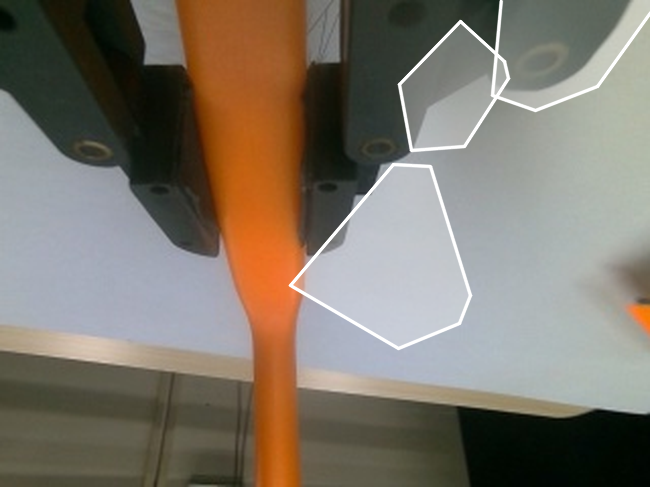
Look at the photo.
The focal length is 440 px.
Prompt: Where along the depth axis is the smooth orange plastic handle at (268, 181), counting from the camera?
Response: 0.089 metres

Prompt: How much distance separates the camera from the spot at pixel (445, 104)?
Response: 0.183 metres

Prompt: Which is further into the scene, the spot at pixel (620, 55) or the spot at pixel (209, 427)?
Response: the spot at pixel (209, 427)

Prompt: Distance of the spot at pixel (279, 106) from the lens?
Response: 0.077 metres

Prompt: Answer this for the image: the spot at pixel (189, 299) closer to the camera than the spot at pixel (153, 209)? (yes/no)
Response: no

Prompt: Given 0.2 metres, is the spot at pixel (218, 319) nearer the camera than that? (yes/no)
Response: no

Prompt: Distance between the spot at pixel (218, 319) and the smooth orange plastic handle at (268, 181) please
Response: 0.247 metres

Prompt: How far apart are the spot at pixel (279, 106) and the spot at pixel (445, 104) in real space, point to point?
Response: 0.125 metres

